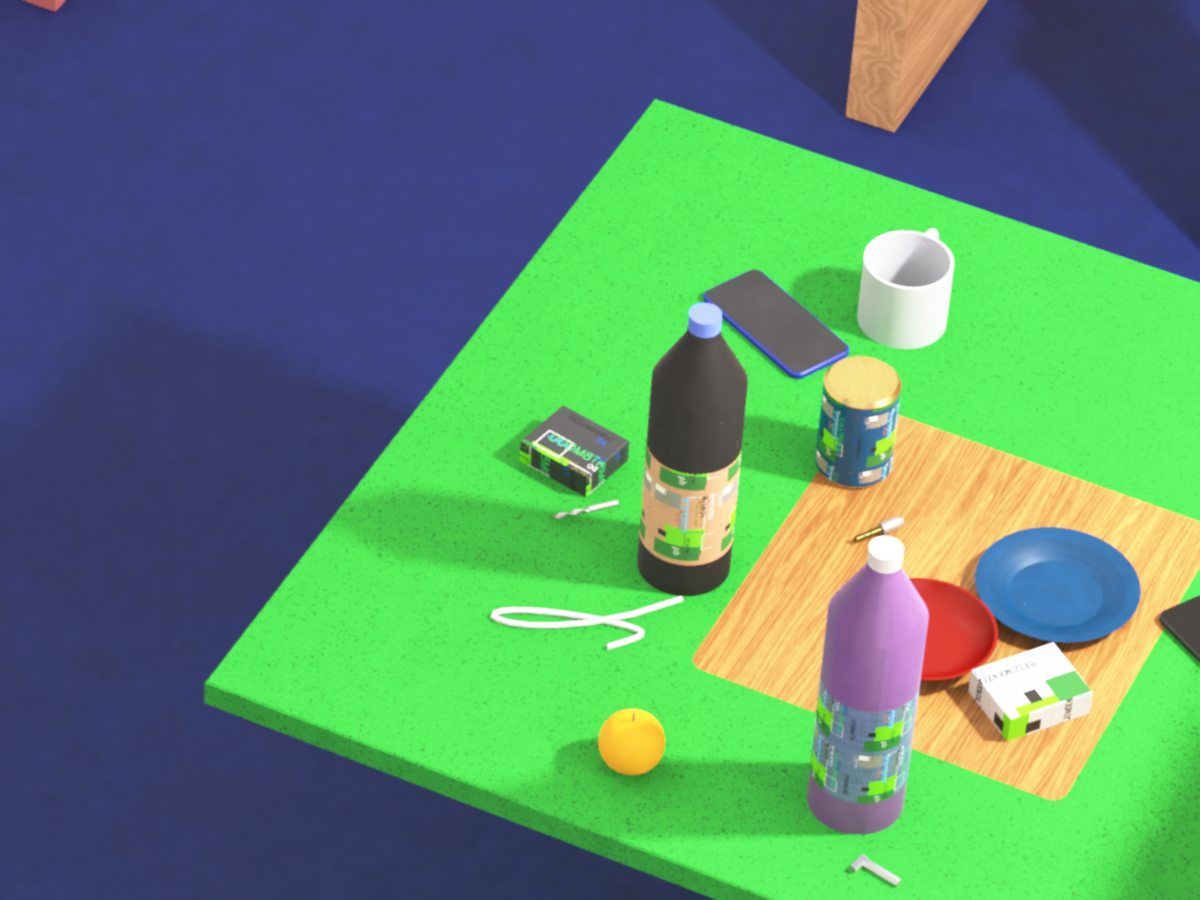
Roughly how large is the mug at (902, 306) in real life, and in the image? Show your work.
Physical span ≈ 11.9 cm
Edges: (898, 348), (912, 231)
Span in the image = √((912 - 898)² + (348 - 231)²) = 118 px
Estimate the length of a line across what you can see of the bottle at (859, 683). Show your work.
Physical span ≈ 8.6 cm
Edges: (820, 679), (918, 691)
Span in the image = √((918 - 820)² + (691 - 679)²) = 99 px
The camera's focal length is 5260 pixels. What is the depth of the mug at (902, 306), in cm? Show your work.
Distance from the camera = focal length × physical span / span in the image = 5260 × 11.9 / 118 = 530.5 cm
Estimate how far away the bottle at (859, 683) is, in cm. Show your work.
Distance from the camera = focal length × physical span / span in the image = 5260 × 8.6 / 99 = 456.9 cm
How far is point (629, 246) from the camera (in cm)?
527.6
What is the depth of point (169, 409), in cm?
597.5
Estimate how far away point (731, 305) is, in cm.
520.5
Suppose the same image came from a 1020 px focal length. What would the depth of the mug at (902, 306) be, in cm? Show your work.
Distance from the camera = focal length × physical span / span in the image = 1020 × 11.9 / 118 = 102.9 cm
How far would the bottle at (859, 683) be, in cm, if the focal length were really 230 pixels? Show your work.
Distance from the camera = focal length × physical span / span in the image = 230 × 8.6 / 99 = 20.0 cm
